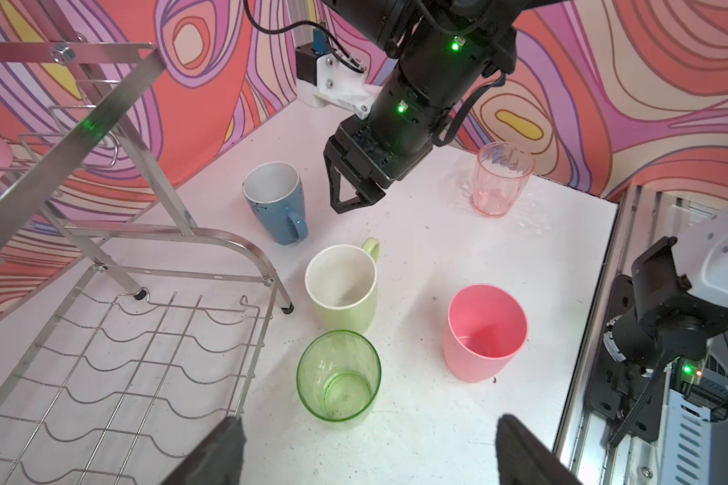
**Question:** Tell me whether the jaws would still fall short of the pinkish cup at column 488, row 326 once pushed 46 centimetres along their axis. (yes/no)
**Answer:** no

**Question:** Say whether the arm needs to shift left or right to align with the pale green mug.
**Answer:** left

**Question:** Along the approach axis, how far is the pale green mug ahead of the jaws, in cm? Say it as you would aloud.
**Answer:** thirty-one centimetres

